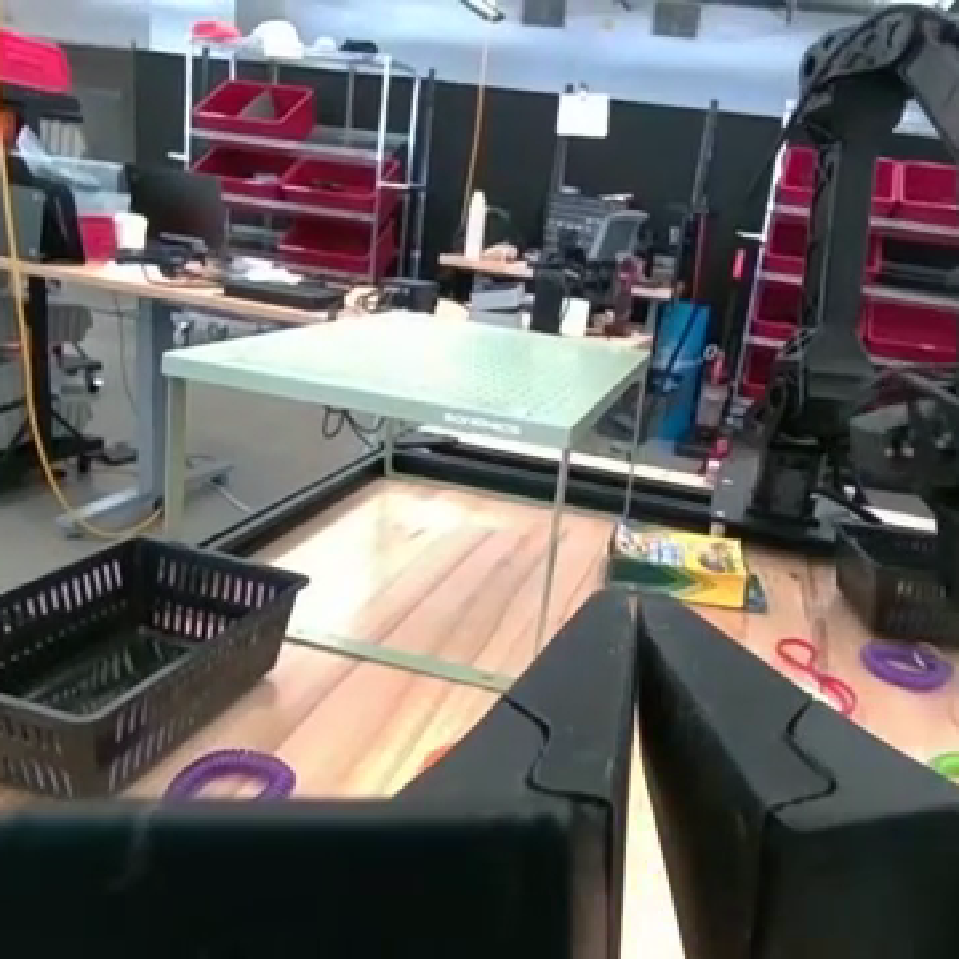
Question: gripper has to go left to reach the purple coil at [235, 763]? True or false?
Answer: True.

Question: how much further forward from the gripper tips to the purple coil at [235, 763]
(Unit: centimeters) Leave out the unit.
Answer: 21.5

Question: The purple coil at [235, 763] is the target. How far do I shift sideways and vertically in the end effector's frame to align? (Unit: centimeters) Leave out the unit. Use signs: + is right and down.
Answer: (-15.2, 18.7)

